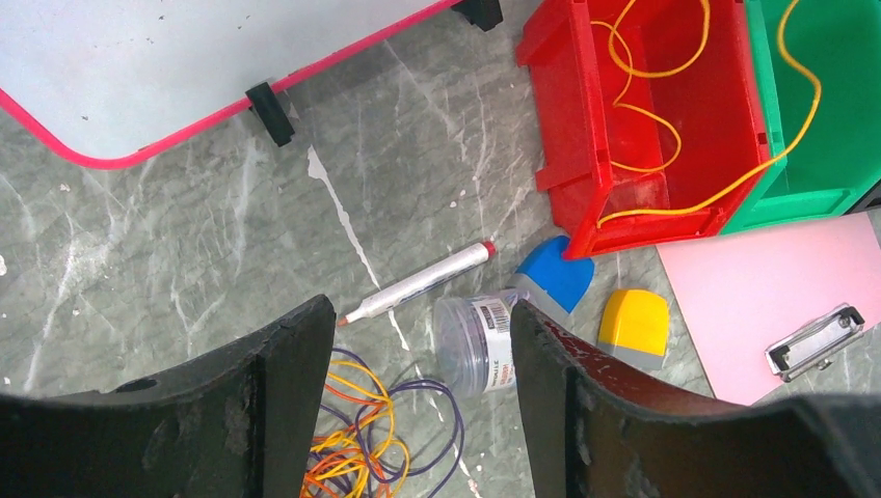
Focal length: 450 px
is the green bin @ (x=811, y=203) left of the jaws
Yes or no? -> no
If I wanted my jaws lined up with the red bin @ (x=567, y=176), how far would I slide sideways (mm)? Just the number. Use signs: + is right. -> 83
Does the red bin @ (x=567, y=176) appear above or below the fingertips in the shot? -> above
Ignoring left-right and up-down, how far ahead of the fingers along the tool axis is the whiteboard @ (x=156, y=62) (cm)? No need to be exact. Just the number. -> 12
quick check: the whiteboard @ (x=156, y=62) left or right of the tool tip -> left
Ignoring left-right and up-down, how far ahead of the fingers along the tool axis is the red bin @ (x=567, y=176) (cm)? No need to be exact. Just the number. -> 13
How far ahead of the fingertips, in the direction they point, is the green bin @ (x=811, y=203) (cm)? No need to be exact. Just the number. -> 16
